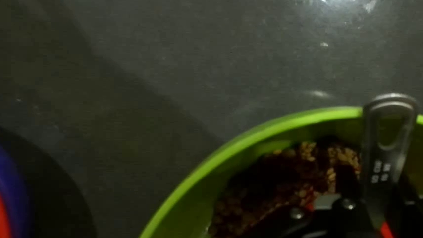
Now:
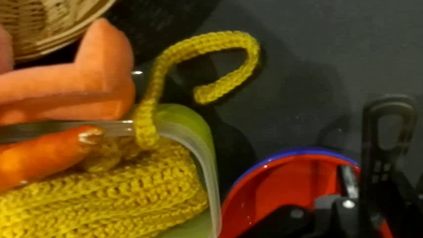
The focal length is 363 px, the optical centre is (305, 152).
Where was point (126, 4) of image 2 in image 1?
out of view
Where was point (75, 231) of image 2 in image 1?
out of view
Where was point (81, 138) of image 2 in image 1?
out of view
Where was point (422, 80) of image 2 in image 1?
[151, 54]
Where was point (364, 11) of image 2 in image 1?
out of view
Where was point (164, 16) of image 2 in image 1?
out of view
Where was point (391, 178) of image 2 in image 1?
on the gripper
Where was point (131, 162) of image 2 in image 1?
out of view
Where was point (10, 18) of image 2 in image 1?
out of view
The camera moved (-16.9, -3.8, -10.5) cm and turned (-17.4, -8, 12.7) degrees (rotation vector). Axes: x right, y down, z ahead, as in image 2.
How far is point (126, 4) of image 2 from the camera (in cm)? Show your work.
In image 1: out of view, so can't triangulate
Depth ≈ 24.9 cm
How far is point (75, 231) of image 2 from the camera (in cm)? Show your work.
In image 1: out of view, so can't triangulate
Depth ≈ 24.6 cm
